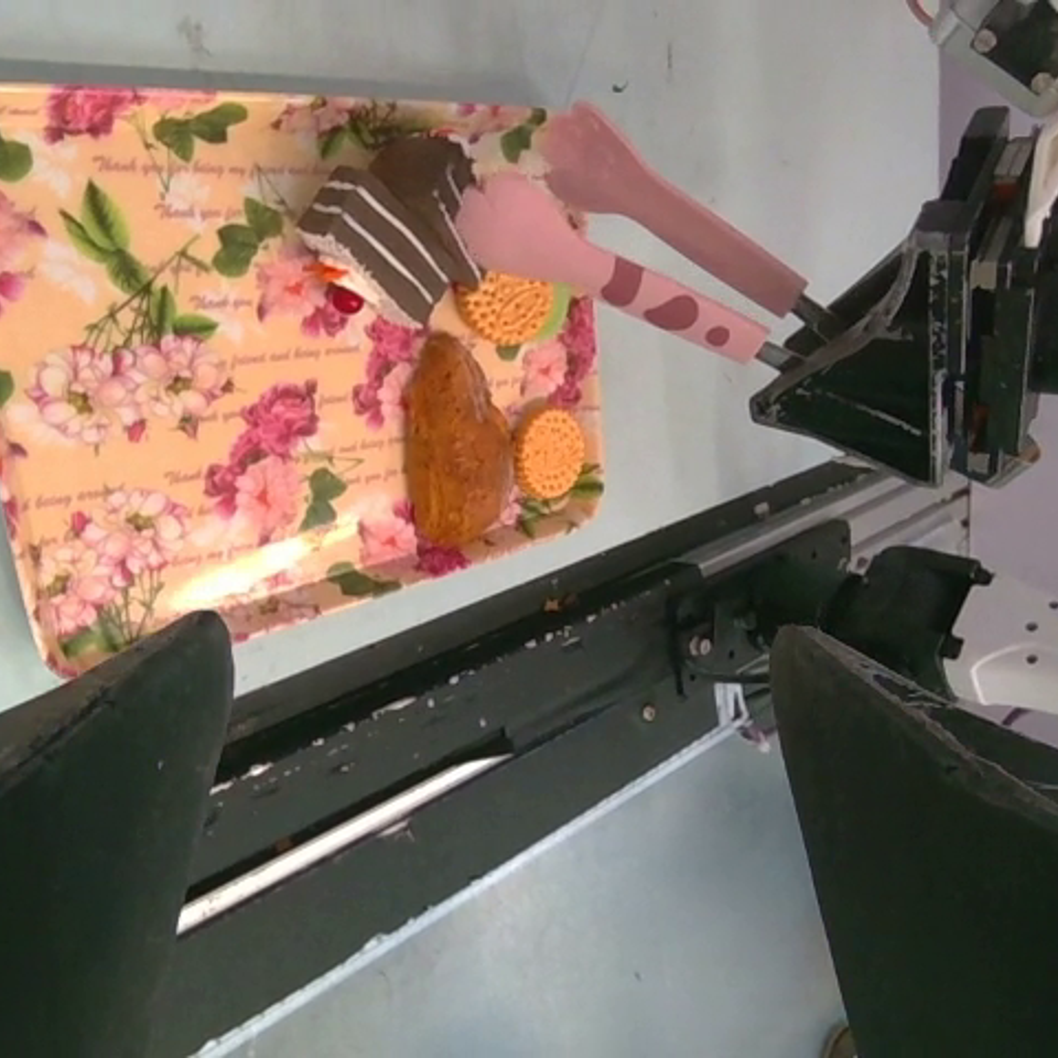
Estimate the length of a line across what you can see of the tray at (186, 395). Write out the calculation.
Real size ≈ 21.4 cm
Edge pixels: (225, 92), (341, 606)
Apparent size = sqrt((341 - 225)^2 + (606 - 92)^2) = 527 px
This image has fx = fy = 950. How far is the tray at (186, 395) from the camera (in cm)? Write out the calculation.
Distance = focal length * real size / apparent size = 950 * 21.4 / 527 = 38.6 cm
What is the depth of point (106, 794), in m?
0.10
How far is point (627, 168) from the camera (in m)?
0.36
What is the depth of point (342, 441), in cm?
42.4
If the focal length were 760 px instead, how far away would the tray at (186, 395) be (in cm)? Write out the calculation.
Distance = focal length * real size / apparent size = 760 * 21.4 / 527 = 30.9 cm
